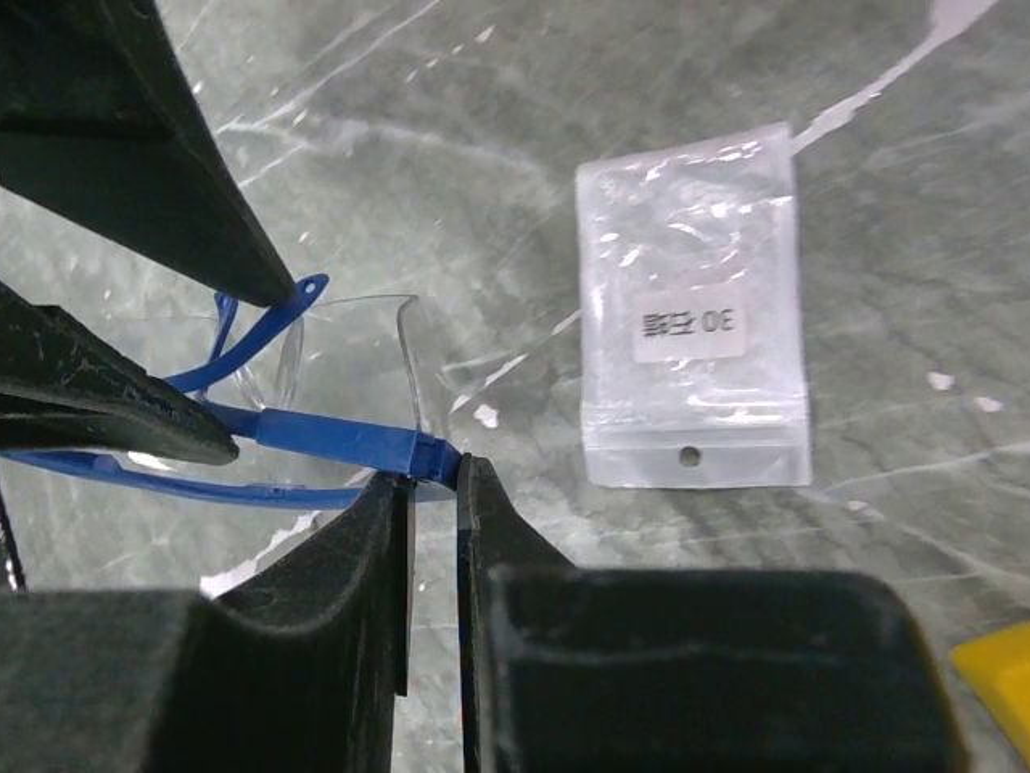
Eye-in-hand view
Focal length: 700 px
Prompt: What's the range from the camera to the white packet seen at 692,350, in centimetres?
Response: ~19.0 cm

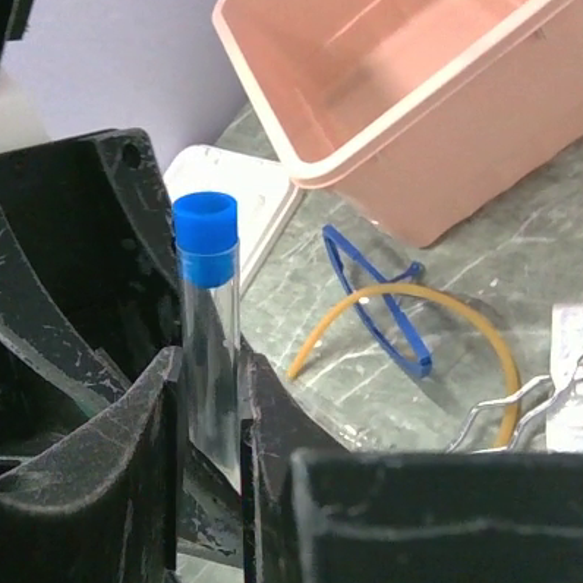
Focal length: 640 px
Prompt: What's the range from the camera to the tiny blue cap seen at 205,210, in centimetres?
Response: ~12.4 cm

